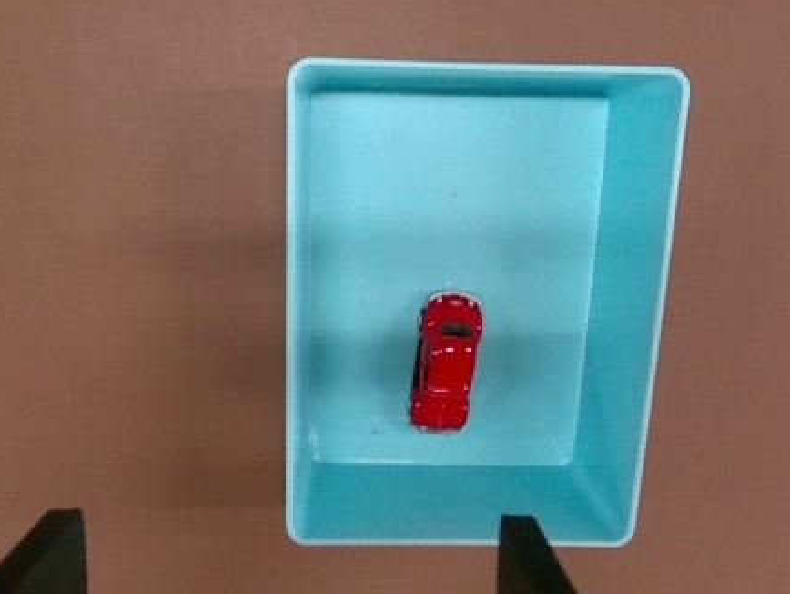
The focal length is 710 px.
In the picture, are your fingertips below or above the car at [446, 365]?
Below
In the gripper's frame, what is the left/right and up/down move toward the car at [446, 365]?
3.4 inches right, 1.7 inches down
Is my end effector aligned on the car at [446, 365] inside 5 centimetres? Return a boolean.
False
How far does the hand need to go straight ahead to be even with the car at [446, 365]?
13.1 inches
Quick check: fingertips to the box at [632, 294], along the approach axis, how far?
12.4 inches
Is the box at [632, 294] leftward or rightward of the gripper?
Right
